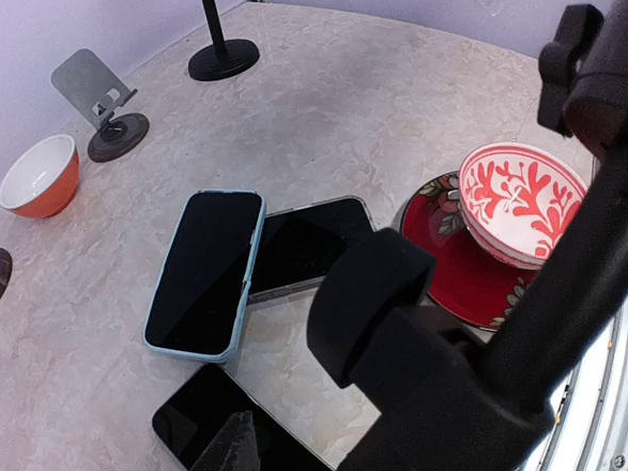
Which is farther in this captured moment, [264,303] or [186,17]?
[186,17]

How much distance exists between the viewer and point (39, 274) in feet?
1.090

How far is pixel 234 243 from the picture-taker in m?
0.297

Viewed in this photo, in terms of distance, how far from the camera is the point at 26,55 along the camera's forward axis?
0.416m

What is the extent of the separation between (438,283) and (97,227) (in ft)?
1.111

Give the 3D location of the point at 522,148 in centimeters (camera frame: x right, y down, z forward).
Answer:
(17.1, -7.3, 27.4)

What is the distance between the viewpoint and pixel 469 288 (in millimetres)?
269

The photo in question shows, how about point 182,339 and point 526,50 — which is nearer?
point 182,339

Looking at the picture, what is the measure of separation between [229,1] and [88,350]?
76.3cm

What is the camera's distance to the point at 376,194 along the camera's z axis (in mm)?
344

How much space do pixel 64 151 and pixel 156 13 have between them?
37.1 cm

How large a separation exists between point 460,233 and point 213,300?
0.672 feet

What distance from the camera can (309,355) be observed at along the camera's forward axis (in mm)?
262

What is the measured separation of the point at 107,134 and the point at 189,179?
0.570ft

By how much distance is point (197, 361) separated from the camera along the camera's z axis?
26.6 cm

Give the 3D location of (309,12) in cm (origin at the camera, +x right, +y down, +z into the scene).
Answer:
(-1.1, -42.4, 63.5)

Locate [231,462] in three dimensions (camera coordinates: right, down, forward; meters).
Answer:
(-0.018, 0.050, 0.071)

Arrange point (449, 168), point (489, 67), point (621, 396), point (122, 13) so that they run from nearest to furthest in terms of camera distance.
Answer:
point (621, 396) < point (449, 168) < point (489, 67) < point (122, 13)

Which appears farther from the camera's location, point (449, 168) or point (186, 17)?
point (186, 17)

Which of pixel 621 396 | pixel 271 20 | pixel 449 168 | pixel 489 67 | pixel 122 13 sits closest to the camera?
pixel 621 396

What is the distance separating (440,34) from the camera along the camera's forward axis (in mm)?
541

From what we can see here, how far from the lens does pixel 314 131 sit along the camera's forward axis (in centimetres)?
40.8

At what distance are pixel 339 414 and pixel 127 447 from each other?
0.528 feet
